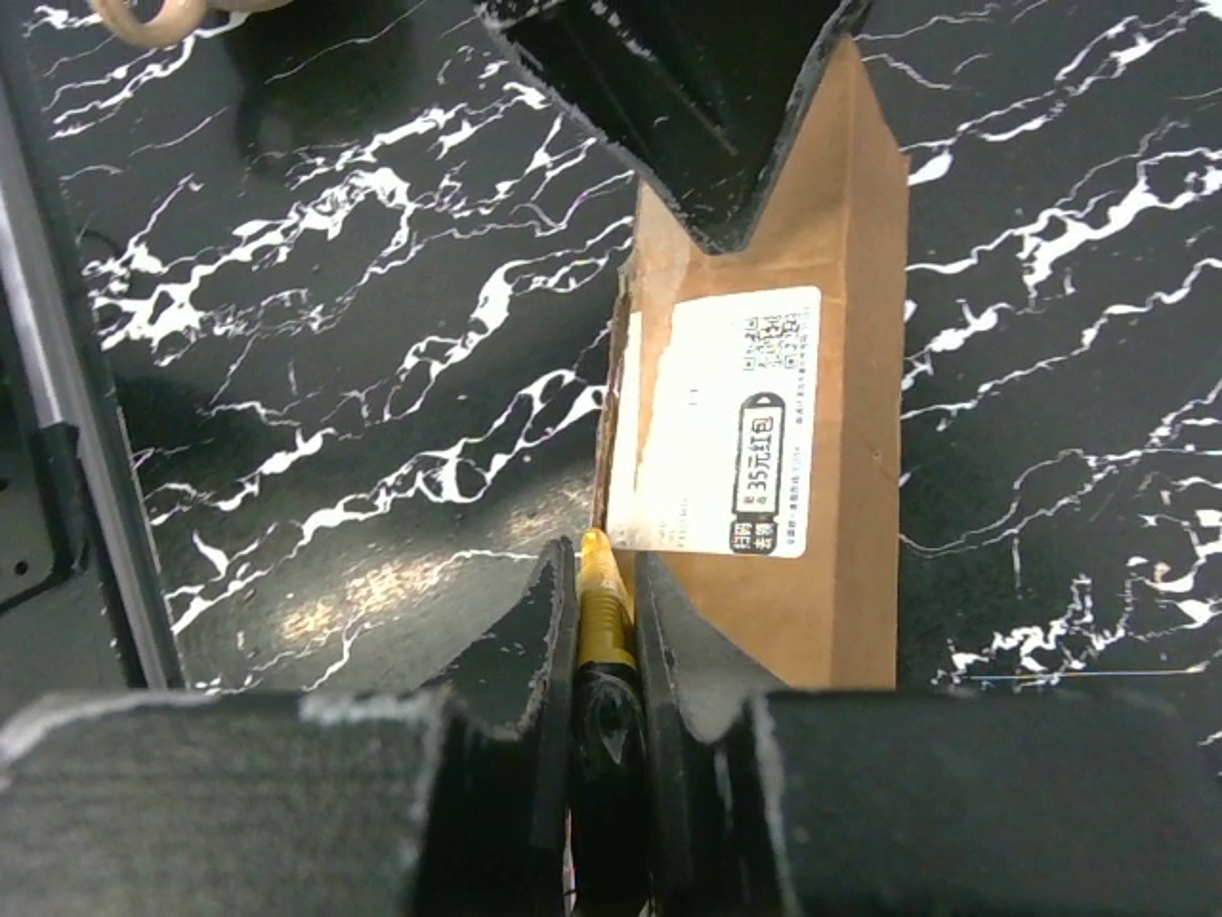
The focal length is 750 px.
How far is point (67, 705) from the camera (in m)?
0.035
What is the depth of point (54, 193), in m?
0.368
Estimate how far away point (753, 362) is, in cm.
20.9
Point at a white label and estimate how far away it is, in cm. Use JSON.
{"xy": [718, 486], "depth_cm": 20.7}
